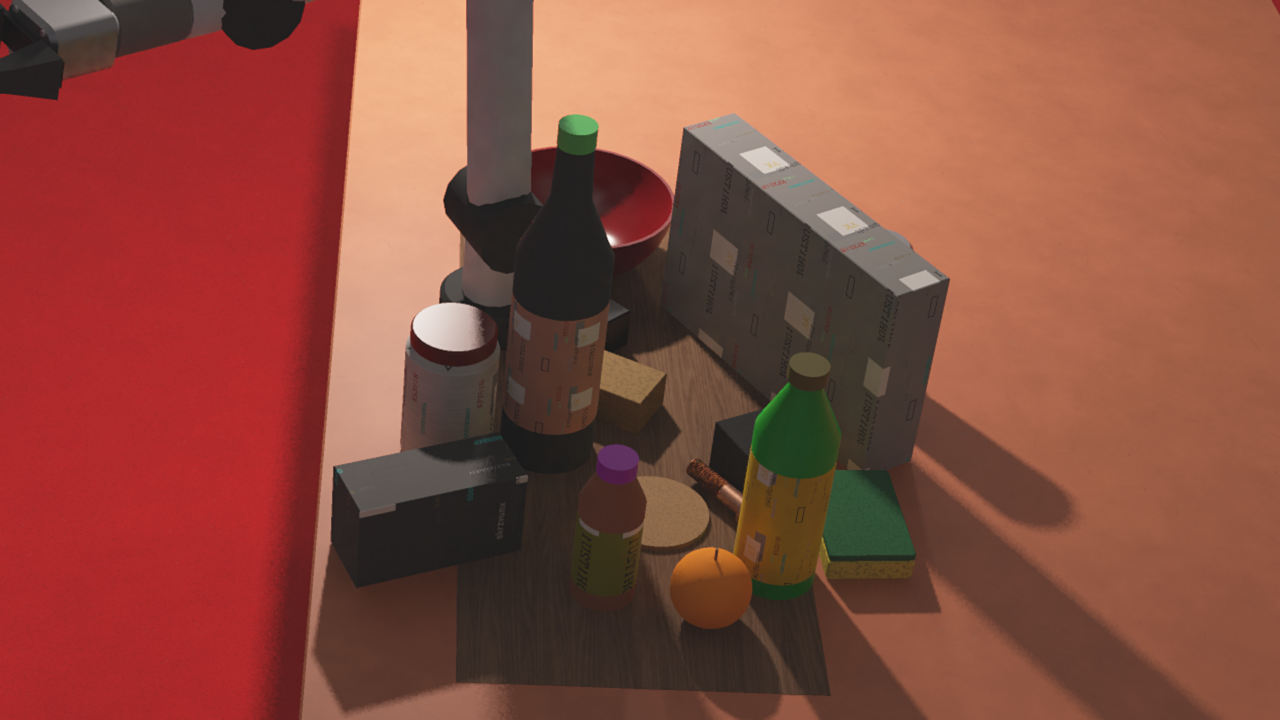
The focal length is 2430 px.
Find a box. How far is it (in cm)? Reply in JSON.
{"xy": [801, 286], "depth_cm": 196.5}
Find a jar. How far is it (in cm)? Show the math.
Location: (449, 376)
Edges: (447, 441), (455, 303)
Size in the image = √((455 − 447)² + (441 − 303)²) = 138 px
Physical size ≈ 10.7 cm
Depth = focal length × physical size / size in the image = 2430 × 10.7 / 138 = 188.4 cm
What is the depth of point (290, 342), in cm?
316.1
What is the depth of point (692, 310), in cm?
210.6
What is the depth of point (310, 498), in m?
2.912
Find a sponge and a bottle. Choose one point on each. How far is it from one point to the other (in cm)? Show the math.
Sponge: pixel (865, 529), depth ≈ 188.5 cm
Bottle: pixel (789, 483), depth ≈ 177.8 cm
Gap across the image ≈ 7.7 cm
Depth gap = 188.5 − 177.8 = 10.7 cm
Distance = √(gap across the image² + depth gap²) = √(7.7² + 10.7²) = 13.2 cm
